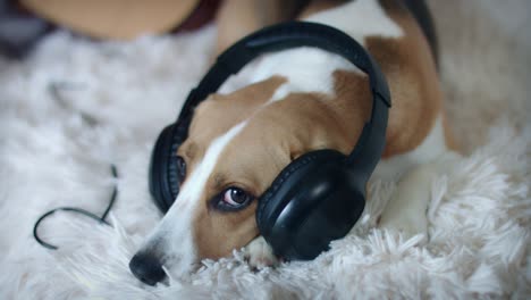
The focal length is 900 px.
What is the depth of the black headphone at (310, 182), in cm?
66.6
